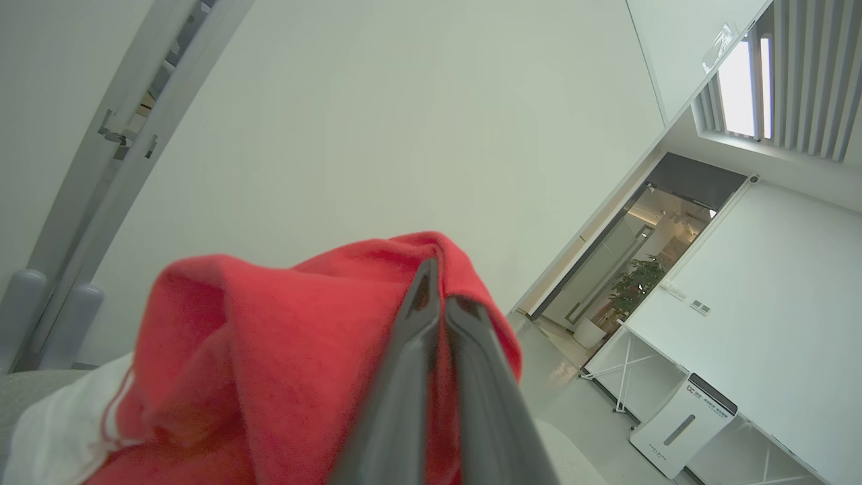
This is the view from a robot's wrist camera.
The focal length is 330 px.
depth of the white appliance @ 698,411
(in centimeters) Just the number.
225.2
